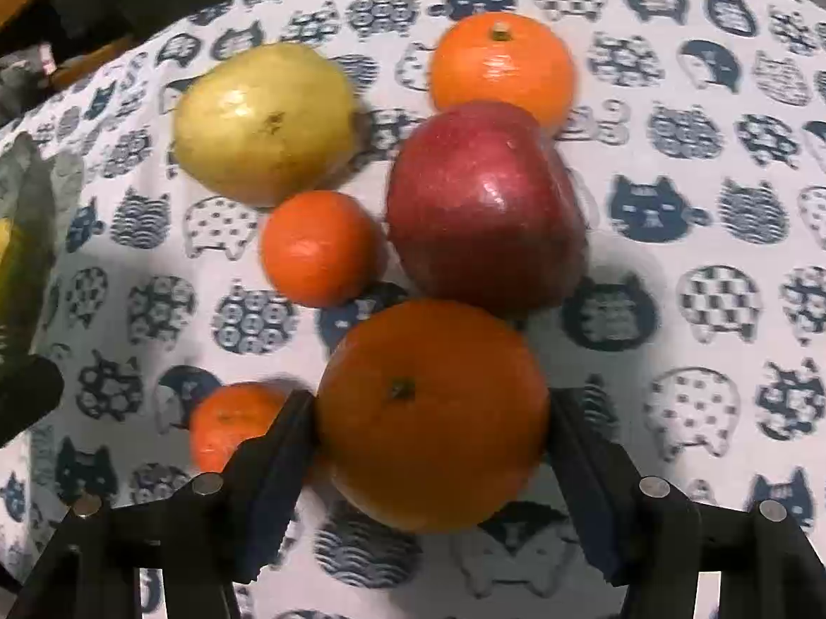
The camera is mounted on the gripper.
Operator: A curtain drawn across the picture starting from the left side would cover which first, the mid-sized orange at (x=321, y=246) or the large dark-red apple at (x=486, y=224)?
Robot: the mid-sized orange
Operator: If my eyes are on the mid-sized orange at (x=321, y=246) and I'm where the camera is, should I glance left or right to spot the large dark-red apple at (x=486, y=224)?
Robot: right
